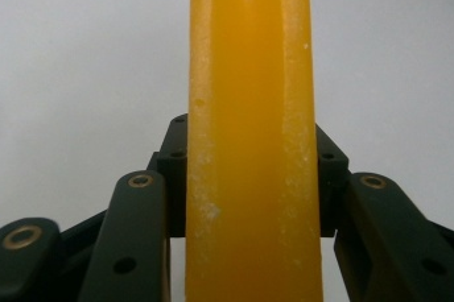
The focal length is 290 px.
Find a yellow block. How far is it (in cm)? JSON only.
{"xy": [254, 249], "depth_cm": 6.9}
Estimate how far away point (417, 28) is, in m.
0.240
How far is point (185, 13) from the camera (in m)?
0.221
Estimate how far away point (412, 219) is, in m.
0.063
